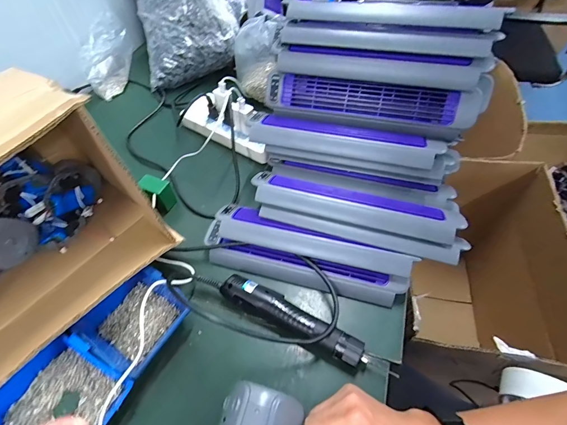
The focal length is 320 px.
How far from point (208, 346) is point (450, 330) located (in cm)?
114.6

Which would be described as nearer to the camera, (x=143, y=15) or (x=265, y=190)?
(x=265, y=190)

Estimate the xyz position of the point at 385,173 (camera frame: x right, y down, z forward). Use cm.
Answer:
(15.7, -6.1, 50.9)

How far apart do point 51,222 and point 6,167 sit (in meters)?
0.105

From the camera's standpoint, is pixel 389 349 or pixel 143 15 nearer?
pixel 389 349

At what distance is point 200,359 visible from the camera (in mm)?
426

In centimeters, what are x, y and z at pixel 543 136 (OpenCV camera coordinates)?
(120.3, -35.4, 155.7)

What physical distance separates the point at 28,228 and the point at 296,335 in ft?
1.465

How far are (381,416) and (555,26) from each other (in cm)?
159.5

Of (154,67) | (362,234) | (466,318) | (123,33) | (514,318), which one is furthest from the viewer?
(466,318)

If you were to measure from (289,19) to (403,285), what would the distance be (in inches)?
16.23

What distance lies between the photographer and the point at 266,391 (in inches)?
12.95

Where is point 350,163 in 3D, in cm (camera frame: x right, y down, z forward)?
(10.5, -7.9, 51.6)

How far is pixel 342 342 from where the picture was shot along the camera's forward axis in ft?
1.304

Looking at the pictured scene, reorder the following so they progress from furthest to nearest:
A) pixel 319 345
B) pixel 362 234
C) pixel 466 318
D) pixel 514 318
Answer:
pixel 466 318 > pixel 514 318 > pixel 362 234 > pixel 319 345

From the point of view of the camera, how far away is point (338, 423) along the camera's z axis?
0.309 meters

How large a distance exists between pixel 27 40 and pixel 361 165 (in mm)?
798

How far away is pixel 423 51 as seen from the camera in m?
0.442

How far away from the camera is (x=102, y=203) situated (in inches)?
21.14

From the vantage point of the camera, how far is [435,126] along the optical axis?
0.472 m

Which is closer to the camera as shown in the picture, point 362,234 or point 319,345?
point 319,345

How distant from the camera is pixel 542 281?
0.765 metres

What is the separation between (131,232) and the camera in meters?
0.475
